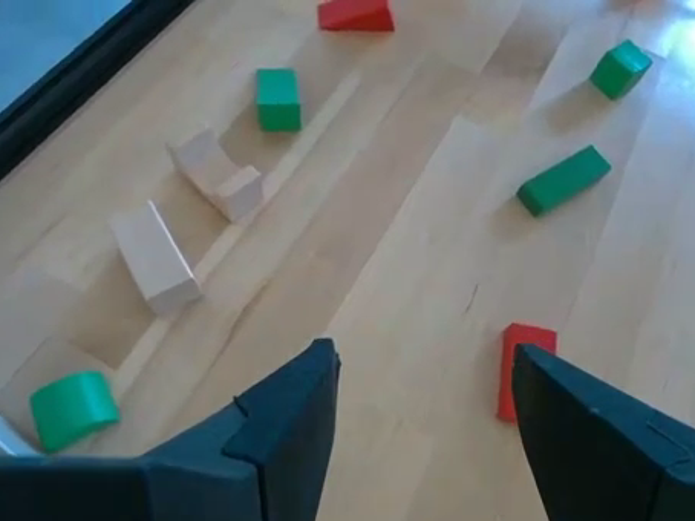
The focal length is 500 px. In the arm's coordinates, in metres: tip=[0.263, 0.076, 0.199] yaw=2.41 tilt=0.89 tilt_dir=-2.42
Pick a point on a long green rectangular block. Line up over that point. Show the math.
Long green rectangular block: pixel (562, 178)
Going straight down, the gripper lands at: (347, 493)
Offset right in the picture ≈ 0.153 m
Offset up in the picture ≈ 0.220 m
Picture right, in the arm's axes = (cos(yaw), sin(yaw)) = (cos(2.41), sin(2.41)) = (-0.744, 0.668)
Picture up, in the arm's axes = (-sin(yaw), cos(yaw)) = (-0.668, -0.744)
Move = offset right × picture right + offset up × picture up = 0.153 × (-0.744, 0.668) + 0.220 × (-0.668, -0.744) = (-0.261, -0.061) m
New position = tip + move = (0.263, 0.076) + (-0.261, -0.061) = (0.002, 0.015) m
Distance to move = √((-0.261)² + (-0.061)²) = 0.268 m
Lined up already (within 0.02 m)? 0.268 ≥ 0.02, so no
